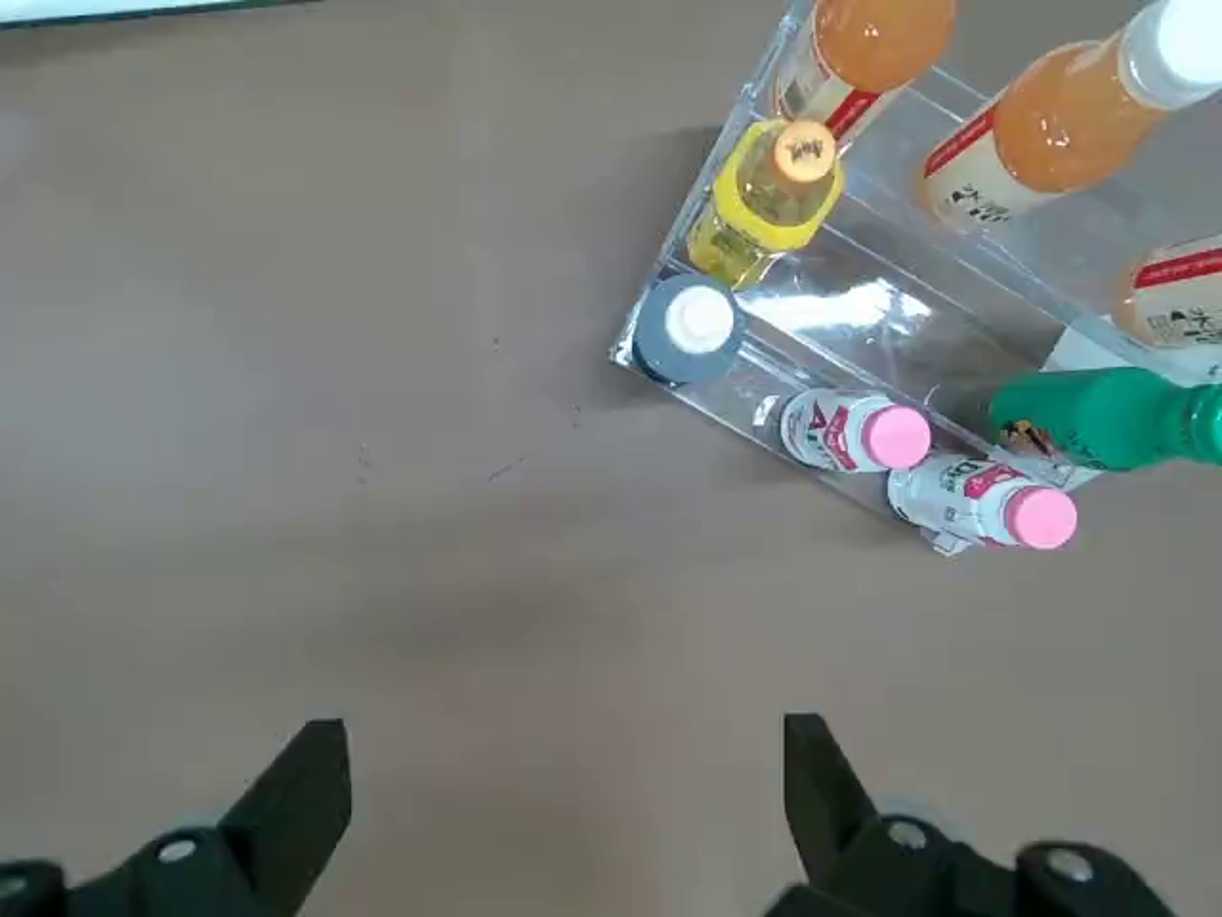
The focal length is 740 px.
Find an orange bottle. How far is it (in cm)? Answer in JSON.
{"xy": [1066, 125], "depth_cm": 31.5}
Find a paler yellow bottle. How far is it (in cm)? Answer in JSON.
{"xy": [778, 186], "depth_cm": 35.1}
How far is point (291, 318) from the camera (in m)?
0.65
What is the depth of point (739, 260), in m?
0.47
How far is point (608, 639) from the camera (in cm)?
67.2
